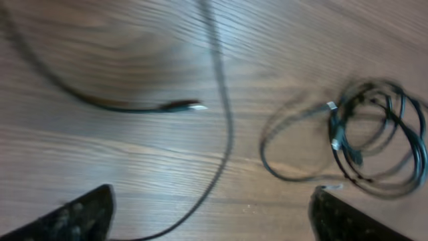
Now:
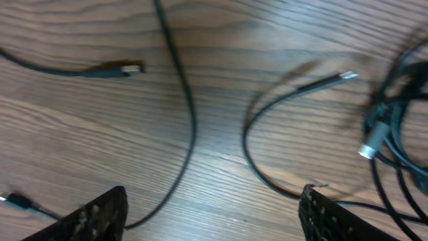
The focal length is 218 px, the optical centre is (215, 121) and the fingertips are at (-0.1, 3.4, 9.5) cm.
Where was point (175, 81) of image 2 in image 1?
[221, 111]
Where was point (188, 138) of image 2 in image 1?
[224, 150]
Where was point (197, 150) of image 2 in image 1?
[230, 157]
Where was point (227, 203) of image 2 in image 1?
[244, 194]
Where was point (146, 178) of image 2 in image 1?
[187, 186]
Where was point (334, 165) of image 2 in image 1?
[311, 156]
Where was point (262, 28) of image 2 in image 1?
[275, 74]
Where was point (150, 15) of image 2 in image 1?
[209, 67]
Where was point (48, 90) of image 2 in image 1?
[116, 125]
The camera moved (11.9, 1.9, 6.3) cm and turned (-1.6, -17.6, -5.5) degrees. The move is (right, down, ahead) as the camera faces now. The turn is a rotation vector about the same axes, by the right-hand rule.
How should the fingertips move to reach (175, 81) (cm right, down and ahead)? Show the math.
In image 1: (221, 111)
Lens distortion: small
With the camera's turn undone = (221, 111) rotated by (1.6, 17.6, 5.5) degrees = (292, 108)
Disparity in x = 292 − 175 = 117 px
Pixels from centre = 292 − 215 = 77 px
Depth = (focal length × move right − pixels from centre × move ahead) ÷ disparity = (218 × 11.9 − 77 × 6.3) ÷ 117 = (2594.2 − 485.1) ÷ 117 = 2109.1 ÷ 117 = 18.0 cm
Right of the camera = (x − centre x) × depth ÷ focal length = (175 − 215) × 18.0 ÷ 218 = -3.3 cm
Down from the camera = (y − centre y) × depth ÷ focal length = (81 − 121) × 18.0 ÷ 218 = -3.3 cm
From the fingertips = (right, down, depth) − fingertips = (-3.3, -3.3, 18.0) − (-0.1, 3.4, 9.5) = (-3.2, -6.7, 8.5) cm
Between the fingers? no
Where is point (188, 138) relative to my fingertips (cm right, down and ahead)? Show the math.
In image 1: (224, 150)
Lens distortion: small
With the camera's turn undone = (224, 150) rotated by (1.6, 17.6, 5.5) degrees = (291, 149)
Disparity in x = 291 − 188 = 103 px
Pixels from centre = 291 − 215 = 76 px
Depth = (focal length × move right − pixels from centre × move ahead) ÷ disparity = (218 × 11.9 − 76 × 6.3) ÷ 103 = (2594.2 − 478.8) ÷ 103 = 2115.4 ÷ 103 = 20.5 cm
Right of the camera = (x − centre x) × depth ÷ focal length = (188 − 215) × 20.5 ÷ 218 = -2.5 cm
Down from the camera = (y − centre y) × depth ÷ focal length = (138 − 121) × 20.5 ÷ 218 = 1.6 cm
From the fingertips = (right, down, depth) − fingertips = (-2.5, 1.6, 20.5) − (-0.1, 3.4, 9.5) = (-2.4, -1.8, 11.0) cm
Between the fingers? no
